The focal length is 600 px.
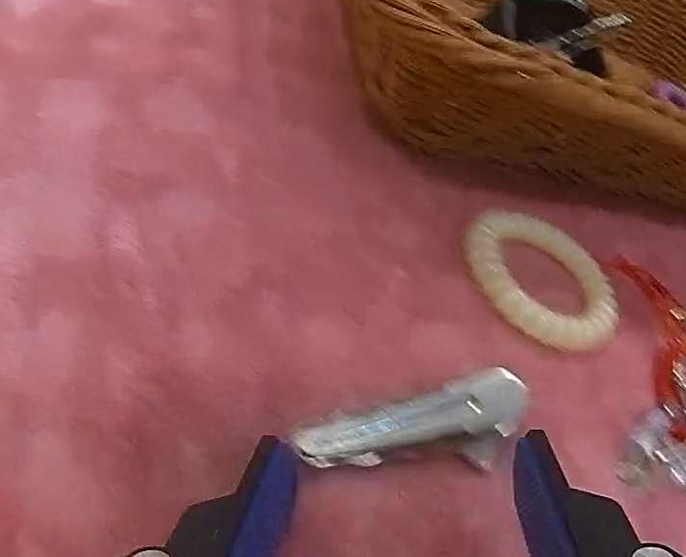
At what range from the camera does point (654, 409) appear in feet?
0.540

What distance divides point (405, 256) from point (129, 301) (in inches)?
3.05

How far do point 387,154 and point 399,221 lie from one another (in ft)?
0.101

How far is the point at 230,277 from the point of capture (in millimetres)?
144

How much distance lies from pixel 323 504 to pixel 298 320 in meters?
0.045

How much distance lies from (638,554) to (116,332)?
0.110 metres

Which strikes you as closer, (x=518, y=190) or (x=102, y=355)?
(x=102, y=355)

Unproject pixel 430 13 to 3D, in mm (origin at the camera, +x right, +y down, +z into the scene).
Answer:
(22, -72, 148)

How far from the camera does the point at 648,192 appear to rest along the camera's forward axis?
0.234 meters

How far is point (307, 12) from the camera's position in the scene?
0.791ft

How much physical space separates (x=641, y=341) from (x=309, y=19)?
18.4 cm

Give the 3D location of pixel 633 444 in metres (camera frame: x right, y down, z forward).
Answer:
(0.084, 0.048, 0.153)

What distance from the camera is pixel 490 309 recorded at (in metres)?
0.167

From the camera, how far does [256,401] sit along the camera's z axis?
0.127 meters

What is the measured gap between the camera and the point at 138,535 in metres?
0.101

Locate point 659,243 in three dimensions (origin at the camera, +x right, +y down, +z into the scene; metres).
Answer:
(0.133, -0.016, 0.226)

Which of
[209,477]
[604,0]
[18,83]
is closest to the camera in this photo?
[209,477]

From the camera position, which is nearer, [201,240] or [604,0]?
[201,240]

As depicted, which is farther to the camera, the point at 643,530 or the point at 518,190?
the point at 518,190

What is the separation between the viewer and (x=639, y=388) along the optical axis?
16.9cm

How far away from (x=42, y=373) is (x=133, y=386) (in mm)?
20

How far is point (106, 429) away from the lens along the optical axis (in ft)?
0.365

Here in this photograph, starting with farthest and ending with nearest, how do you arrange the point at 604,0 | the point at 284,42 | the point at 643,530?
1. the point at 604,0
2. the point at 284,42
3. the point at 643,530
